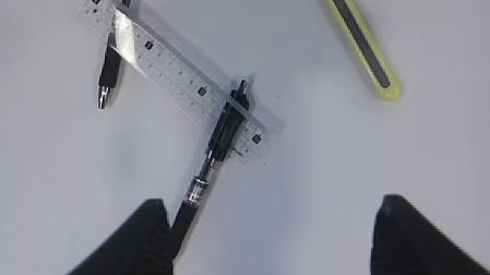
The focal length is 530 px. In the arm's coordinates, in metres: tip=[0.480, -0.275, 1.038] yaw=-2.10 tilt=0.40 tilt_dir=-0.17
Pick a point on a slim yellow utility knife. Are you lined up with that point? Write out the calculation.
Slim yellow utility knife: pixel (347, 14)
Where the gripper would land: (313, 119)
Gap right in the image ~ 0.022 m
Gap up in the image ~ 0.071 m
Image right, in the arm's axes = (cos(yaw), sin(yaw)) = (cos(-2.10), sin(-2.10)) = (-0.505, -0.863)
Image up, in the arm's axes = (-sin(yaw), cos(yaw)) = (0.863, -0.505)
Move = gap right * image right + gap up * image up = 0.022 * (-0.505, -0.863) + 0.071 * (0.863, -0.505) = (0.050, -0.055) m
New position = tip + move = (0.480, -0.275) + (0.050, -0.055) = (0.530, -0.330) m
Distance to move = sqrt(0.050**2 + (-0.055)**2) = 0.074 m
Lined up (within 0.02 m)? 0.074 >= 0.02, so no
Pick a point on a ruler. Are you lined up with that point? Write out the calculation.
Ruler: pixel (145, 45)
Where the gripper would land: (313, 119)
Gap right in the image ~ -0.116 m
Gap up in the image ~ 0.052 m
Image right, in the arm's axes = (cos(yaw), sin(yaw)) = (cos(-2.10), sin(-2.10)) = (-0.505, -0.863)
Image up, in the arm's axes = (-sin(yaw), cos(yaw)) = (0.863, -0.505)
Move = gap right * image right + gap up * image up = -0.116 * (-0.505, -0.863) + 0.052 * (0.863, -0.505) = (0.103, 0.074) m
New position = tip + move = (0.480, -0.275) + (0.103, 0.074) = (0.583, -0.201) m
Distance to move = sqrt(0.103**2 + 0.074**2) = 0.127 m
Lined up (within 0.02 m)? 0.127 >= 0.02, so no
